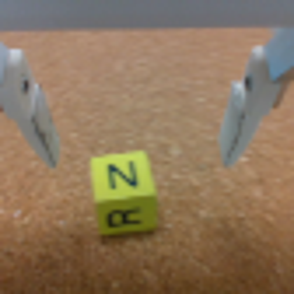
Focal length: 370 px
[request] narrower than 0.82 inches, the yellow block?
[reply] no
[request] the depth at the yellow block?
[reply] 8.1 inches
